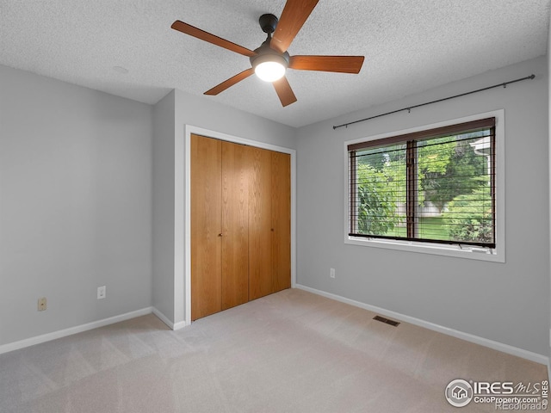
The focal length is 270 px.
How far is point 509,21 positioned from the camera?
1744mm

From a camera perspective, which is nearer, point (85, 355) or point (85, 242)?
point (85, 355)

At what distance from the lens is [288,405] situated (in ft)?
5.49

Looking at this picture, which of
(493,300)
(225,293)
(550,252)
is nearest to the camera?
(550,252)

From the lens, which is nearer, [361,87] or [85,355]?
[85,355]

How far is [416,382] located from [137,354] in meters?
2.16

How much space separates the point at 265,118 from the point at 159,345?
9.28ft

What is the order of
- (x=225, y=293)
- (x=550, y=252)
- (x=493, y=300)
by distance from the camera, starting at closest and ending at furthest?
(x=550, y=252), (x=493, y=300), (x=225, y=293)

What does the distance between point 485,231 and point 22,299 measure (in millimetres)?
4134

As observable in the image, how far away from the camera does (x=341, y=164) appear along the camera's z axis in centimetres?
341

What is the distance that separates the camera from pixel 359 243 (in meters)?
3.24

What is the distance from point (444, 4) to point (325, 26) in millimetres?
707

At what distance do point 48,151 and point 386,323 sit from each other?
3.68 meters

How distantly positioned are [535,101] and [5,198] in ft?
14.4

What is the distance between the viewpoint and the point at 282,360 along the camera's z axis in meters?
2.15

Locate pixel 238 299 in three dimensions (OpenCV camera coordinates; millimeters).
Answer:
(-444, 1133, 3256)

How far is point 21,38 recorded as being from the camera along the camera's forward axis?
189 centimetres

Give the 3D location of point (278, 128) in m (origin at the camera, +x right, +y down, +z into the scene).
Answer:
(0.04, -1.09, 3.74)

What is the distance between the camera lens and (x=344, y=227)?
3.38 metres

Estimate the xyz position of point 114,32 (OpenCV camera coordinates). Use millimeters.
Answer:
(-1106, -1195, 1839)

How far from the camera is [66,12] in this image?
1.65 m

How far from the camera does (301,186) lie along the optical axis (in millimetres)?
3904
